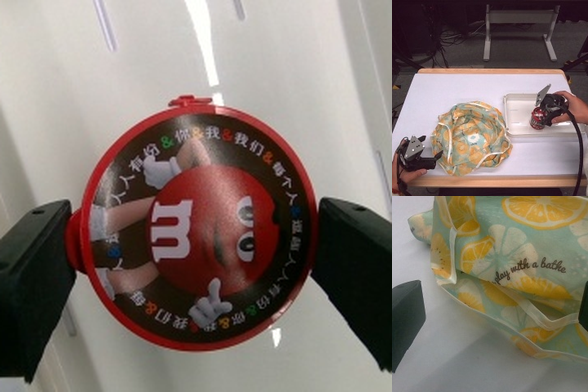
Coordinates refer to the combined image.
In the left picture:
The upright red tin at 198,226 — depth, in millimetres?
88 millimetres

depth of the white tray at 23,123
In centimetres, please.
14.7 centimetres

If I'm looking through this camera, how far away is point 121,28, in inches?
6.1 inches

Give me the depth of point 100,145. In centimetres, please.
15.6 centimetres

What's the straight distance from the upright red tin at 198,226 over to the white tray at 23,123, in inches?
4.0 inches

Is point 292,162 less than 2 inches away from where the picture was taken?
No

